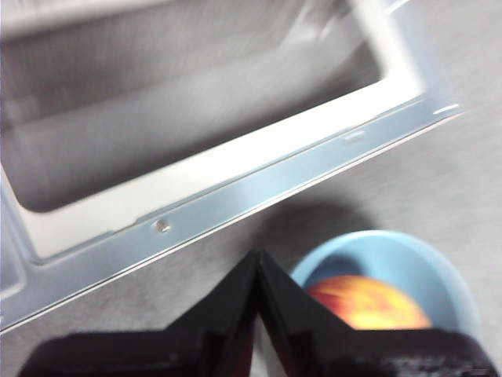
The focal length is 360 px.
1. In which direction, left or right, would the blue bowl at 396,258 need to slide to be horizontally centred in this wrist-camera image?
Left.
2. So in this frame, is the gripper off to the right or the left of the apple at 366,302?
Left.
